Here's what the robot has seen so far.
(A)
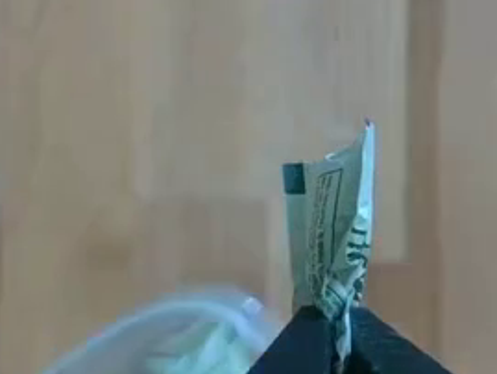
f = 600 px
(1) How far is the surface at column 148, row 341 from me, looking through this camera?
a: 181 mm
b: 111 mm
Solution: a
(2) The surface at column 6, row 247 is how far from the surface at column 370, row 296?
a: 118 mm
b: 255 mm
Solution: a
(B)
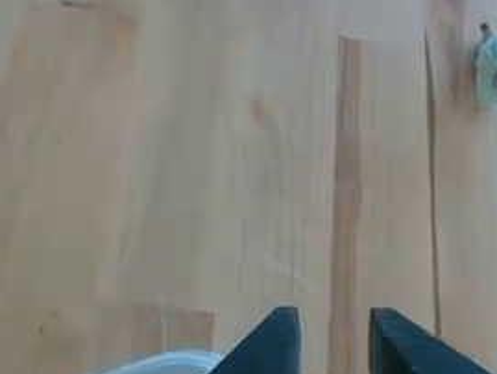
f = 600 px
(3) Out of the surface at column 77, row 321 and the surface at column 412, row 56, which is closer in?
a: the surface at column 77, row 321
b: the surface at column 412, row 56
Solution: a
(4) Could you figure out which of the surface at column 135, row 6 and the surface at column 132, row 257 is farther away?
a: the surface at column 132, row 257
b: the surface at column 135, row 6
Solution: b
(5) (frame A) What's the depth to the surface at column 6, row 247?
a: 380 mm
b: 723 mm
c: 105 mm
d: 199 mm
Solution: d
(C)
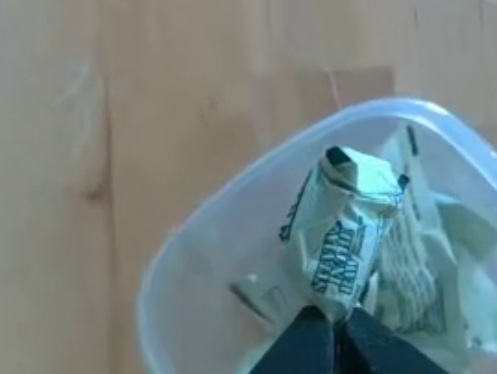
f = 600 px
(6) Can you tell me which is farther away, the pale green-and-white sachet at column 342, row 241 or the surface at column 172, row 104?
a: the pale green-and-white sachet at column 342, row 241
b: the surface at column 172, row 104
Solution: b
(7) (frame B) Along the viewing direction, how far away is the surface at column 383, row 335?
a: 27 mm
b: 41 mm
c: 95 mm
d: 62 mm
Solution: c
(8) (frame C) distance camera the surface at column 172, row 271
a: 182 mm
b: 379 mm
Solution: a
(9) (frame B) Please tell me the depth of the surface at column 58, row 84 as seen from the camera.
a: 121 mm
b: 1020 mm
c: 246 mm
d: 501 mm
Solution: c
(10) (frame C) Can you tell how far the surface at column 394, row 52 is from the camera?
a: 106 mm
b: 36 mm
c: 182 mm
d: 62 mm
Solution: c
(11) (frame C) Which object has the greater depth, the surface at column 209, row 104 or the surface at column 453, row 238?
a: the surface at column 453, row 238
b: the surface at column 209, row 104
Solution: b
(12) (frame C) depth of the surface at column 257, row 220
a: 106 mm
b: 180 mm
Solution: b
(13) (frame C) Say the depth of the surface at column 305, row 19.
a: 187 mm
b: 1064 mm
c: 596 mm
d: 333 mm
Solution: a
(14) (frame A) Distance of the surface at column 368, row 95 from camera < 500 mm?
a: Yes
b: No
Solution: a
